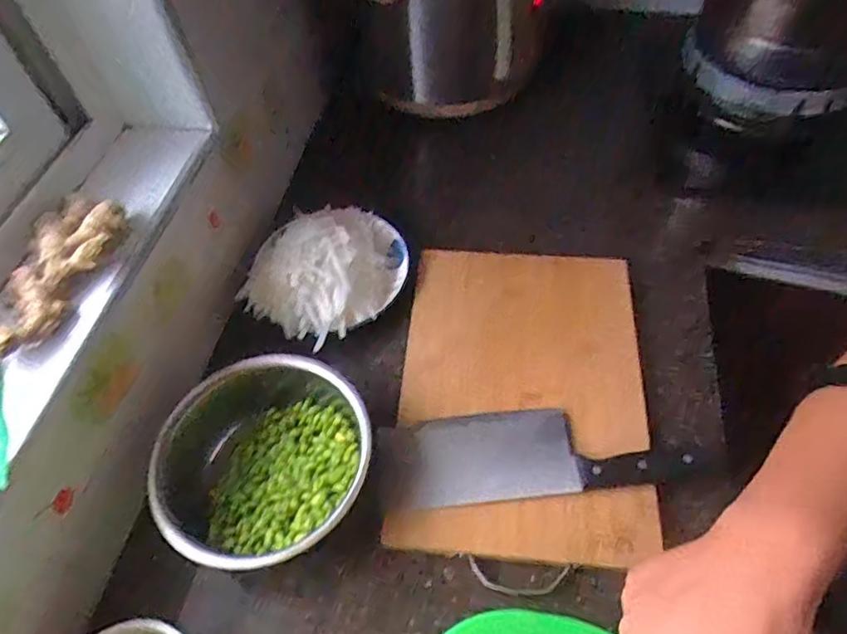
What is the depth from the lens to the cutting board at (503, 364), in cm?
57.1
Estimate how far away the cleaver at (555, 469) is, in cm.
52.4
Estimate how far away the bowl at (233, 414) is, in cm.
50.9
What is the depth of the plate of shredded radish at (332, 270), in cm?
62.2
